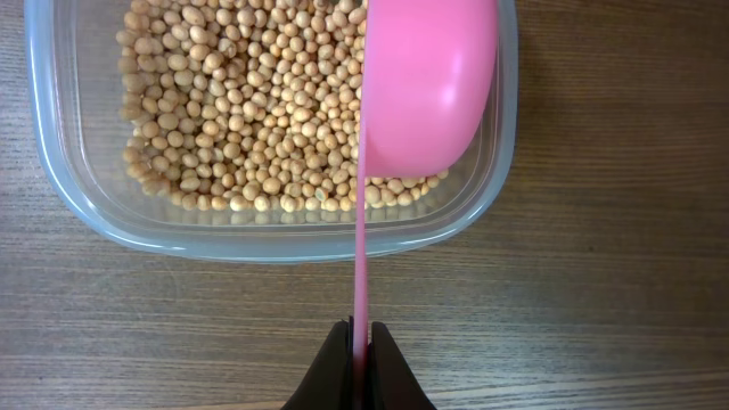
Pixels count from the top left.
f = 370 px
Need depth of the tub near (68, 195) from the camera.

117 mm

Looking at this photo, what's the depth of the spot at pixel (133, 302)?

194 mm

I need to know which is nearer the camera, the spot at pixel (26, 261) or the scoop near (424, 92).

the scoop near (424, 92)

